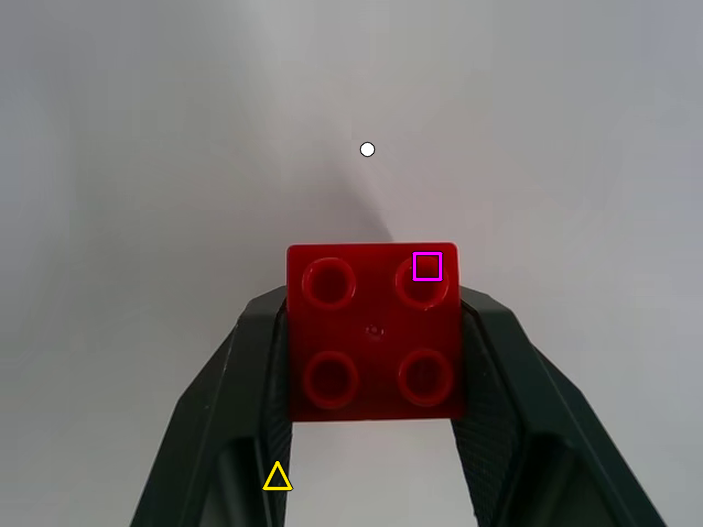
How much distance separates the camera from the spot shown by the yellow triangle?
0.063m from the camera.

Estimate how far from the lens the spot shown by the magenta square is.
It's roughly 0.079m from the lens.

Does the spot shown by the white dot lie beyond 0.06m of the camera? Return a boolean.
True

